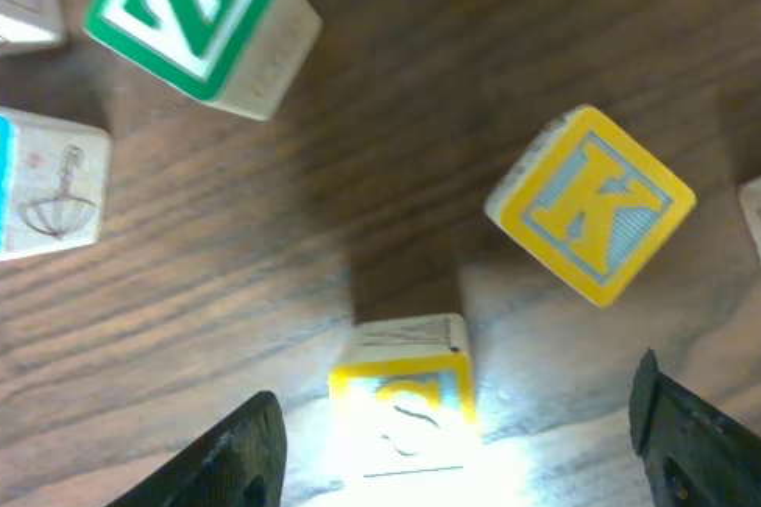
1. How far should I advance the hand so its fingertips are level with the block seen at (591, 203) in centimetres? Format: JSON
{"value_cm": 2.3}
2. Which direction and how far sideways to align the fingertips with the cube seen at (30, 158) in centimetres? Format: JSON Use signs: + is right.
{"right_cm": -8.6}
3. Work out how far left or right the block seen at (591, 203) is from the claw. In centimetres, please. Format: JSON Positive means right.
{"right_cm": 2.9}
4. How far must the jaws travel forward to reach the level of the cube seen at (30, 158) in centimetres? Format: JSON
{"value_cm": 2.9}
